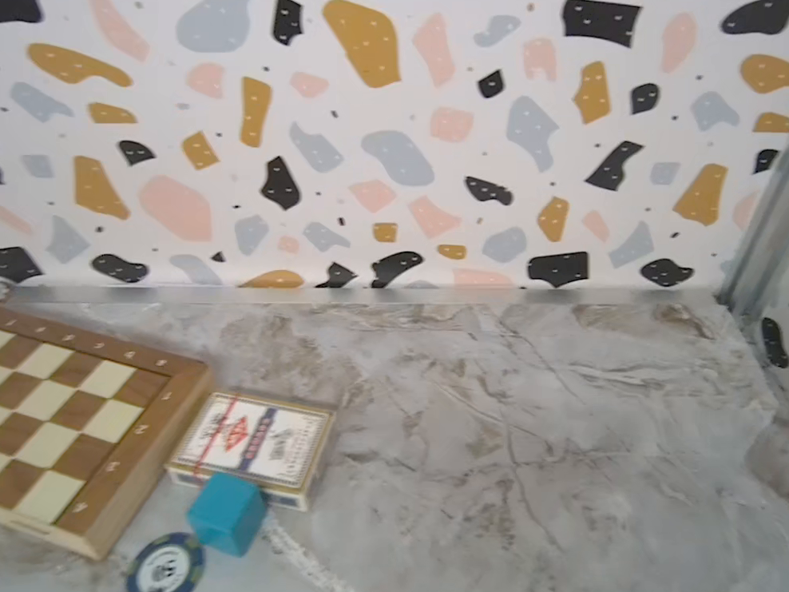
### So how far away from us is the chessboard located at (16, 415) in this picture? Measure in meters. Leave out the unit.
0.337

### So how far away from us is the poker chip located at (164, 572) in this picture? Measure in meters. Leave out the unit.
0.300

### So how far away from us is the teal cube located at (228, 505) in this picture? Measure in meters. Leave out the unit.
0.299

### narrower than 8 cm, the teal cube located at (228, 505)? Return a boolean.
True

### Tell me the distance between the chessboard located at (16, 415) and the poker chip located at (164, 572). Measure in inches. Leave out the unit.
5.5

